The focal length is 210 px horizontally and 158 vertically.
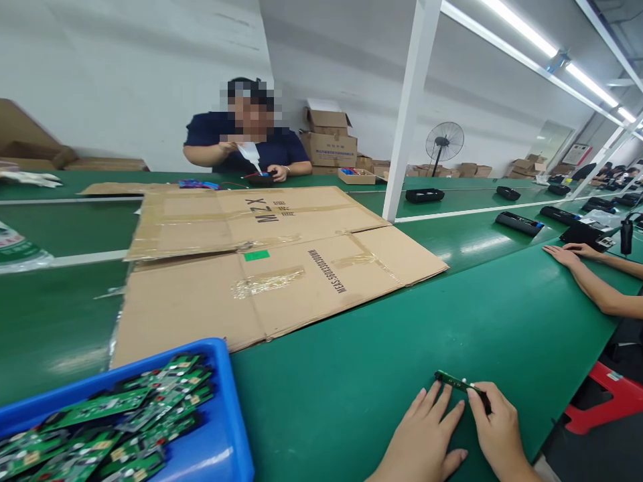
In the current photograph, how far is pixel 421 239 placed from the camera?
71.9 centimetres

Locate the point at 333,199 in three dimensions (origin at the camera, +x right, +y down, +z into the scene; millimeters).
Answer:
(48, -242, 1028)

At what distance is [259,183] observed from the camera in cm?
123.5

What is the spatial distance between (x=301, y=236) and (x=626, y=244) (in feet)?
4.392

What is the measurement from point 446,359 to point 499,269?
1.451 feet

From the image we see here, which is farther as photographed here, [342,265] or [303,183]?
[303,183]

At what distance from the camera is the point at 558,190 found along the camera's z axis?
142.4cm

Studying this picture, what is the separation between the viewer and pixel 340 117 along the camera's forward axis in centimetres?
263.3

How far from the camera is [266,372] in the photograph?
1.354 feet

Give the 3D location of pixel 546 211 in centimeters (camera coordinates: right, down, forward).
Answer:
(145.6, -27.8, 98.3)

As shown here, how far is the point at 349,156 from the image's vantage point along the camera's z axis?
3.001 metres

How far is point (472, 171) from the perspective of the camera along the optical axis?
3859 millimetres

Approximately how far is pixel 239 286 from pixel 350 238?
1.064 ft

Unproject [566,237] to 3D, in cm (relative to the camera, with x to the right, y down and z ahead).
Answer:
(114.2, -2.0, 66.1)

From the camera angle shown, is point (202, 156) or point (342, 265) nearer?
point (342, 265)

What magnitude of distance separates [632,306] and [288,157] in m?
1.729

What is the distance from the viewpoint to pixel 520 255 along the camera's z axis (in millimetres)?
629

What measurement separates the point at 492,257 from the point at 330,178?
3.682 ft

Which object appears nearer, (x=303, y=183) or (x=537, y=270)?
(x=537, y=270)

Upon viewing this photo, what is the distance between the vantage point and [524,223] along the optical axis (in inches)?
30.84

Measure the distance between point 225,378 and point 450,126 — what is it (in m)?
3.713
